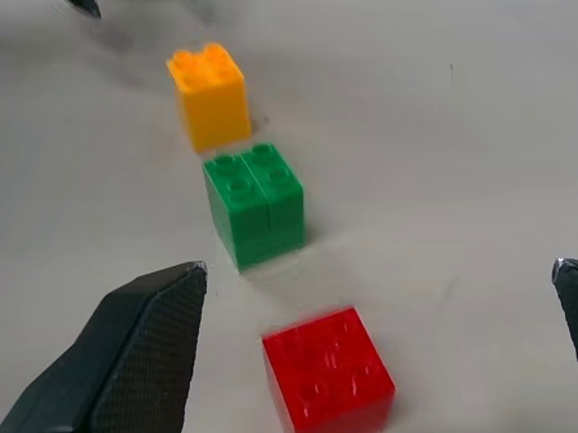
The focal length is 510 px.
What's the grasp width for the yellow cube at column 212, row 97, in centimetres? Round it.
3 centimetres

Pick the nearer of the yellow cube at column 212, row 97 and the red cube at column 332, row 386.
The red cube

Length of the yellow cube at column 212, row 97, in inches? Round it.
2 inches

